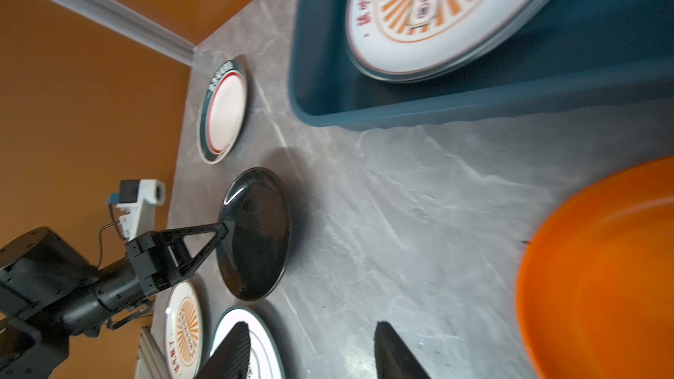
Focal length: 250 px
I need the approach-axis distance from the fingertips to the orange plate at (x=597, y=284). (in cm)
3.8cm
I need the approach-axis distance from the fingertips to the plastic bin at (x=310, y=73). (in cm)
20.0cm
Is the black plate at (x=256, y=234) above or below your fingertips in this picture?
above
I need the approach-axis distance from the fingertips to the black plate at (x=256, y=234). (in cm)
21.1cm
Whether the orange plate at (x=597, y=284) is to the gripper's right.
yes
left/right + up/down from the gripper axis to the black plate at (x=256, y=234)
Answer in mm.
69mm to the left; 109mm down
